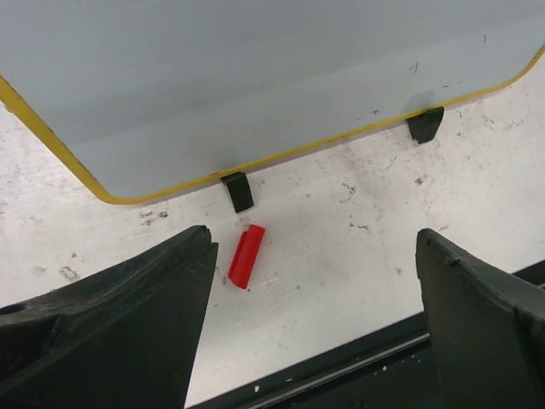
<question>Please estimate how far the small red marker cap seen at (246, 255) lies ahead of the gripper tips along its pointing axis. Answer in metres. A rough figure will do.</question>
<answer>Estimated 0.05 m.</answer>
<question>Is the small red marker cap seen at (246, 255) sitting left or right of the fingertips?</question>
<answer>Pretty sure it's left.</answer>
